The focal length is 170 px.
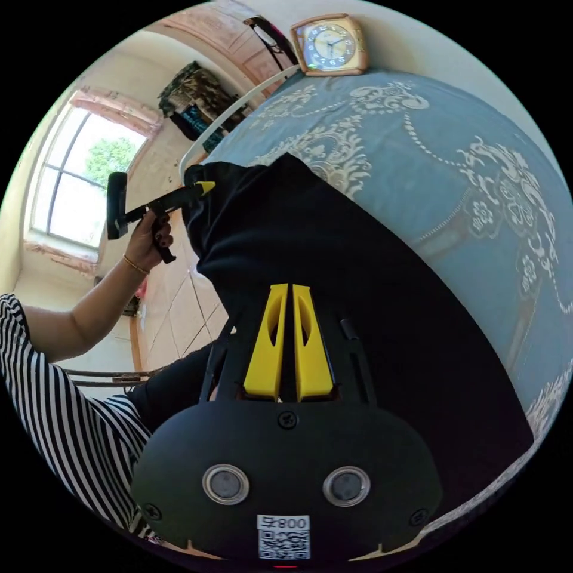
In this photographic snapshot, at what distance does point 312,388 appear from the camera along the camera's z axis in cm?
6.0

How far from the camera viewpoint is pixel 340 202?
20.7cm

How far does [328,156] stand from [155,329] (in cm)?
260.3

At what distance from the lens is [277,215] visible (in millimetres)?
248

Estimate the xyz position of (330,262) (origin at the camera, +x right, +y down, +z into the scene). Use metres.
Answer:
(0.052, -0.036, 0.198)

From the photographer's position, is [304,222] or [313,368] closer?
[313,368]

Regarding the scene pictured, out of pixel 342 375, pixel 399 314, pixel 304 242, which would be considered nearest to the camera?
pixel 342 375

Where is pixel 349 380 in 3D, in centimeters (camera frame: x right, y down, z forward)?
(2.5, 3.7, 6.1)

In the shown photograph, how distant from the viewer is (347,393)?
2.24 inches

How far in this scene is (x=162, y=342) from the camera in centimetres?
166.5

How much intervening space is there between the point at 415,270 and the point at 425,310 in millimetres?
44

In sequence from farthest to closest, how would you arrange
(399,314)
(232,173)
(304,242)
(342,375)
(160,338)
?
(160,338), (232,173), (304,242), (399,314), (342,375)

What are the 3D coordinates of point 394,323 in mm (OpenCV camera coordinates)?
(112, 34, 154)

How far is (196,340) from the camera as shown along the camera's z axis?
1.258 meters

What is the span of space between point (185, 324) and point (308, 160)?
1601 mm

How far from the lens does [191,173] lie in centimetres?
35.5

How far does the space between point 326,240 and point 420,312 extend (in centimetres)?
14.0

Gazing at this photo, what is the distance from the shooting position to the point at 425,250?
0.530ft

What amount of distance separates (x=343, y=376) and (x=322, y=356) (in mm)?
13

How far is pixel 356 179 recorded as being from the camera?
221 mm

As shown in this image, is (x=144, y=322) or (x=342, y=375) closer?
(x=342, y=375)

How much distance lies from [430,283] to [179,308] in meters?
1.846

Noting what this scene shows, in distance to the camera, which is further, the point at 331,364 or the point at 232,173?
the point at 232,173
